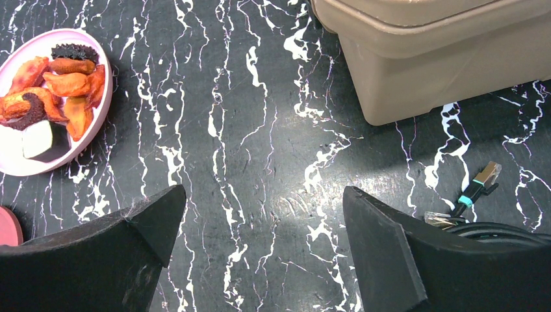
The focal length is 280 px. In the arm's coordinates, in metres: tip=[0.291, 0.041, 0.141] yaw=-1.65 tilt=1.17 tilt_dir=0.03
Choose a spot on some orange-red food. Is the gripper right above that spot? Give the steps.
Orange-red food: at (67, 84)
Going straight down, the gripper lands at: (301, 213)
Error right in the image ≈ -0.277 m
Error up in the image ≈ 0.160 m
Image right, in the arm's axes = (cos(yaw), sin(yaw)) = (cos(-1.65), sin(-1.65)) = (-0.079, -0.997)
Image up, in the arm's axes = (-sin(yaw), cos(yaw)) = (0.997, -0.079)
Move = error right · image right + error up · image up = -0.277 · (-0.079, -0.997) + 0.160 · (0.997, -0.079) = (0.181, 0.264) m
New position = tip + move = (0.291, 0.041) + (0.181, 0.264) = (0.472, 0.305) m
Length of the move = √(0.181² + 0.264²) = 0.320 m
Lined up (within 0.02 m)? 0.320 ≥ 0.02, so no
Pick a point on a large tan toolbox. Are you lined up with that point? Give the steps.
Large tan toolbox: at (452, 68)
Going straight down, the gripper lands at: (301, 213)
Error right in the image ≈ 0.115 m
Error up in the image ≈ 0.077 m
Image right, in the arm's axes = (cos(yaw), sin(yaw)) = (cos(-1.65), sin(-1.65)) = (-0.079, -0.997)
Image up, in the arm's axes = (-sin(yaw), cos(yaw)) = (0.997, -0.079)
Move = error right · image right + error up · image up = 0.115 · (-0.079, -0.997) + 0.077 · (0.997, -0.079) = (0.068, -0.121) m
New position = tip + move = (0.291, 0.041) + (0.068, -0.121) = (0.359, -0.080) m
Length of the move = √(0.068² + (-0.121)²) = 0.139 m
Lined up (within 0.02 m)? 0.139 ≥ 0.02, so no
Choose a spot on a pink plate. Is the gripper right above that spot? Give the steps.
Pink plate: at (16, 166)
Going straight down, the gripper lands at: (301, 213)
Error right in the image ≈ -0.351 m
Error up in the image ≈ 0.066 m
Image right, in the arm's axes = (cos(yaw), sin(yaw)) = (cos(-1.65), sin(-1.65)) = (-0.079, -0.997)
Image up, in the arm's axes = (-sin(yaw), cos(yaw)) = (0.997, -0.079)
Move = error right · image right + error up · image up = -0.351 · (-0.079, -0.997) + 0.066 · (0.997, -0.079) = (0.094, 0.345) m
New position = tip + move = (0.291, 0.041) + (0.094, 0.345) = (0.385, 0.386) m
Length of the move = √(0.094² + 0.345²) = 0.358 m
Lined up (within 0.02 m)? 0.358 ≥ 0.02, so no
